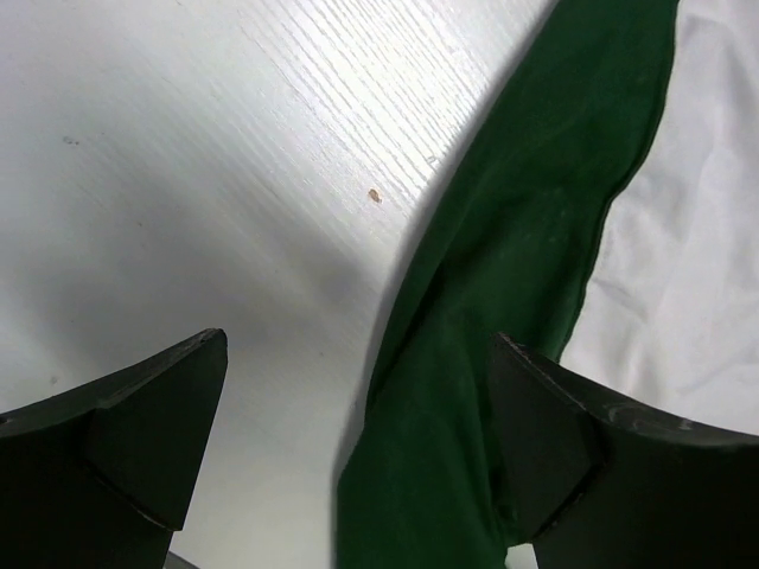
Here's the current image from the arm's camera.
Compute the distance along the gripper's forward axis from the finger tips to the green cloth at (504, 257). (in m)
~0.070 m

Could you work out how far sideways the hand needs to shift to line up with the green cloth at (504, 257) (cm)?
Right: 6.8 cm

